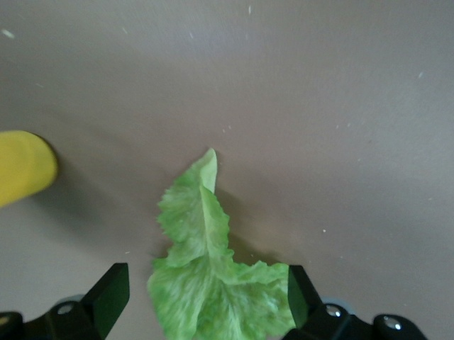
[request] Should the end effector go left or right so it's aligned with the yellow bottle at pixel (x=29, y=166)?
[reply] Left.
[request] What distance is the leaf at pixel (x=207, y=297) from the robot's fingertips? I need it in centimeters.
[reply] 6.1 centimeters.
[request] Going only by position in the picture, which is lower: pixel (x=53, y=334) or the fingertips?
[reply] Pixel (x=53, y=334).
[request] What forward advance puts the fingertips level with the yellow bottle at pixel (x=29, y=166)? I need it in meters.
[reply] 0.027 meters.
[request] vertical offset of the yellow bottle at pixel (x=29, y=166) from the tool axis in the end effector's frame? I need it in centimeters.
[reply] Up 6.0 centimeters.
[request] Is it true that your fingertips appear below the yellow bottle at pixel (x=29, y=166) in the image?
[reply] Yes.
